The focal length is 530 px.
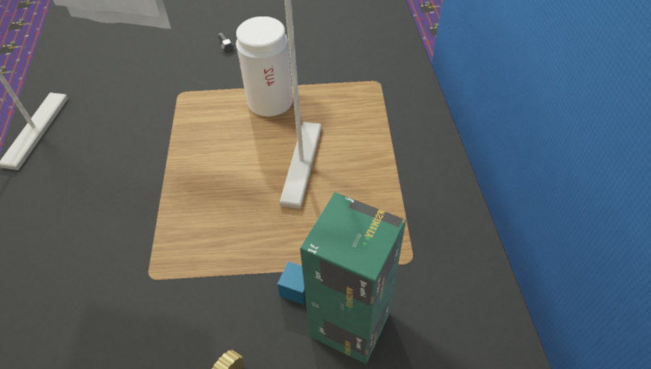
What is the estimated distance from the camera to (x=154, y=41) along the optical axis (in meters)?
0.987

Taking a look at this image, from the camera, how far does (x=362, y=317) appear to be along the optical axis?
0.514m

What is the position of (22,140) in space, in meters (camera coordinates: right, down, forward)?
(-0.474, -0.068, 0.819)

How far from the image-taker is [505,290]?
0.660 meters

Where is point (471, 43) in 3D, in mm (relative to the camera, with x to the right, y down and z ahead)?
(364, -353, 1314)

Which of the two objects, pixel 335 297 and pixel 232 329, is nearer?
pixel 335 297

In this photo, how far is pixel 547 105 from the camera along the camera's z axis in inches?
38.24

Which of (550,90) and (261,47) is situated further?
(550,90)

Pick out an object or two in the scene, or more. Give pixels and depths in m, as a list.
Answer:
- jar [265, 65]: 0.768 m
- box [351, 274]: 0.458 m
- bolt [225, 43]: 0.949 m
- block [292, 284]: 0.634 m

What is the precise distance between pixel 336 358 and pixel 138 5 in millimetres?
466

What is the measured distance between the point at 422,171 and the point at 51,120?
602mm

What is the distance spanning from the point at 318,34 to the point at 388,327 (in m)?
0.584

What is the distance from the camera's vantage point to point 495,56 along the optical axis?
1.179 meters

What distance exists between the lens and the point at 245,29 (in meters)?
0.766

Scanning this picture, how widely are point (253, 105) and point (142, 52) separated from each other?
0.280 m

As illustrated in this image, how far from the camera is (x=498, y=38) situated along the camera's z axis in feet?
3.774

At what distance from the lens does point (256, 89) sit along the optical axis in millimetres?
806

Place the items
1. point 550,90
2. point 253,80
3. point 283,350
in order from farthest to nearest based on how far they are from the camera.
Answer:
point 550,90 > point 253,80 > point 283,350
